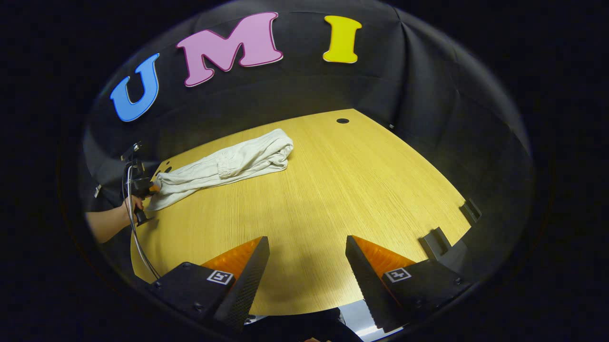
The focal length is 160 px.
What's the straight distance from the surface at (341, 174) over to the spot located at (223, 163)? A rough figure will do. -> ~0.35 m
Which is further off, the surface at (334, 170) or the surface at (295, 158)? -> The surface at (295, 158).
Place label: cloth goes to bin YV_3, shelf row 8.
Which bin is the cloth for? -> The cloth goes to bin YV_3.
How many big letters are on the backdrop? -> Three letters.
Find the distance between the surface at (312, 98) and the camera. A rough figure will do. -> About 0.59 m.
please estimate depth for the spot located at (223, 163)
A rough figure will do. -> Roughly 0.42 m.
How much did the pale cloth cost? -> Can't tell from the photo.
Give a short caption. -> Gripper facing pale fabric on a wooden table
